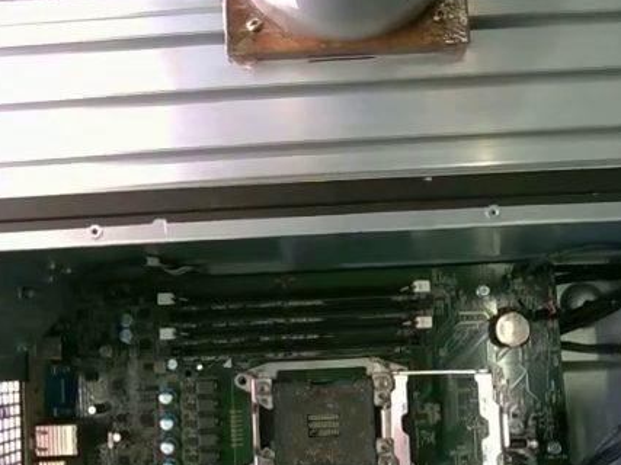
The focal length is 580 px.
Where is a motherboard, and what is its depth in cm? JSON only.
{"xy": [194, 378], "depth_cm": 34.4}
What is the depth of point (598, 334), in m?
0.36
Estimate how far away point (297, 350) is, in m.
0.34
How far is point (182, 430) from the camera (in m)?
0.34
